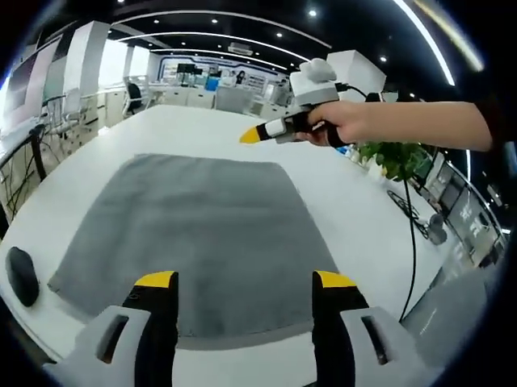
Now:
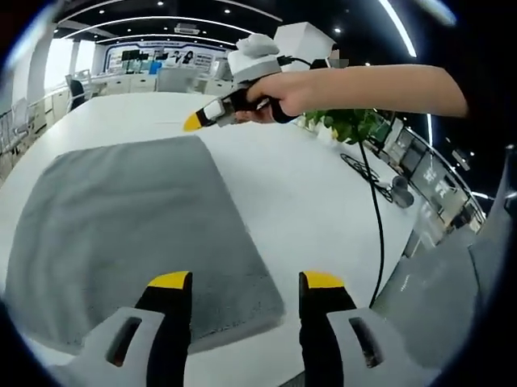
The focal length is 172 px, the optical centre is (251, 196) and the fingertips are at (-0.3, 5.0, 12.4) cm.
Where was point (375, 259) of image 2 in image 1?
[405, 287]
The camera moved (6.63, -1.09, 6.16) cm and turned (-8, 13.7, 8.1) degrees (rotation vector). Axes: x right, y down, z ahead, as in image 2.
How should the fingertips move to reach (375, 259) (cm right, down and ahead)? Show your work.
Match in image 1: (405, 287)
Lens distortion: too large to triangulate
Depth ≈ 24.2 cm
Right of the camera ≈ 23.0 cm
Down from the camera ≈ 11.7 cm
From the fingertips = (right, down, depth) - fingertips = (23.0, 11.7, 24.2) - (-0.3, 5.0, 12.4) = (23.3, 6.7, 11.8) cm
Would the fingertips close on that exact spot? no
